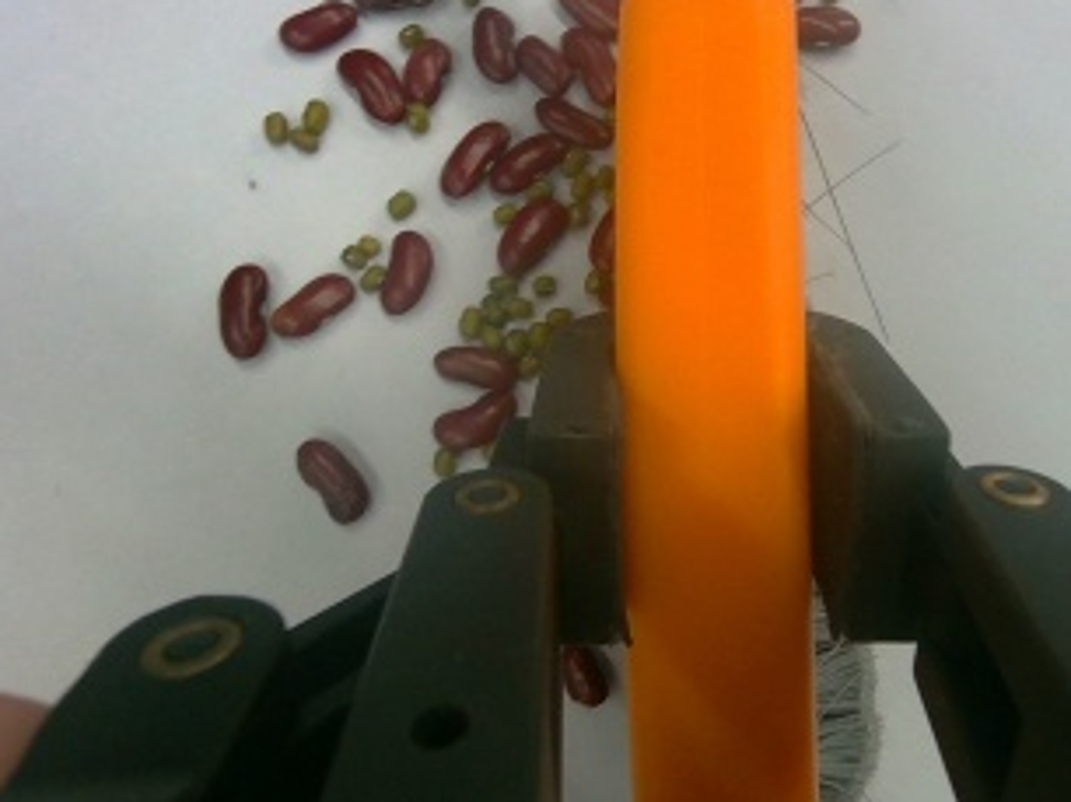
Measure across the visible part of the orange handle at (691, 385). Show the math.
Real size ≈ 1.9 cm
Endpoints: (622, 387), (807, 383)
Size in pixels = √((807 - 622)² + (387 - 383)²) = 185 px
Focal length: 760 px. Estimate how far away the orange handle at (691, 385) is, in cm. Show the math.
Distance from the camera = focal length · real size / size in pixels = 760 · 1.9 / 185 = 7.8 cm
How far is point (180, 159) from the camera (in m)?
0.138
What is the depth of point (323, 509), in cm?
13.3
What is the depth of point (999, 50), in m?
0.165
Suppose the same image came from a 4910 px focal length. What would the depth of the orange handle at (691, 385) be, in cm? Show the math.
Distance from the camera = focal length · real size / size in pixels = 4910 · 1.9 / 185 = 50.4 cm
